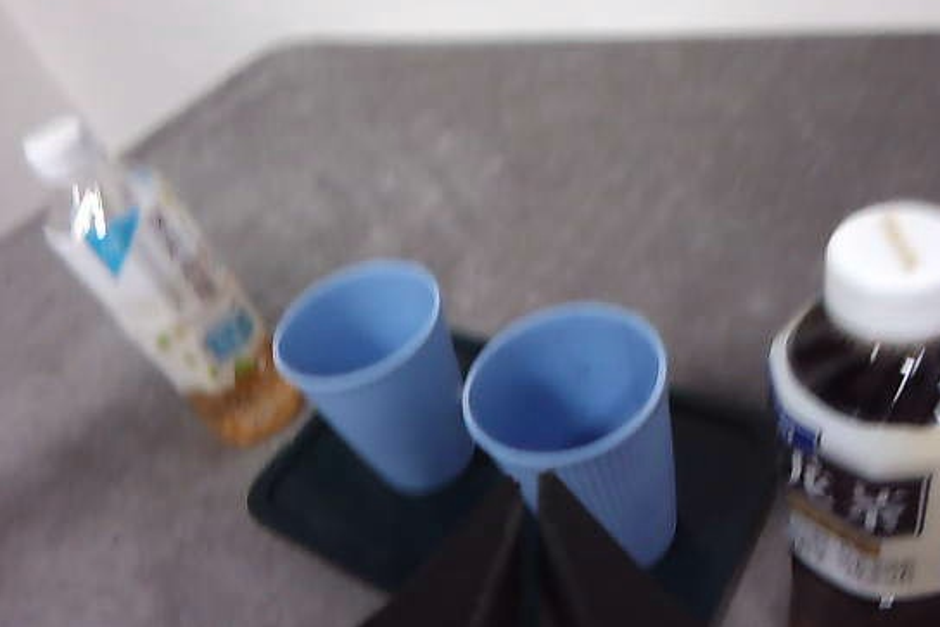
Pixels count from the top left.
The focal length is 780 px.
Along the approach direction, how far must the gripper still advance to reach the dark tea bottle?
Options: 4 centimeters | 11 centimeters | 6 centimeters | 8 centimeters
6 centimeters
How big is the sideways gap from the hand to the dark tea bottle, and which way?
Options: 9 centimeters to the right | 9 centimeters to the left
9 centimeters to the right
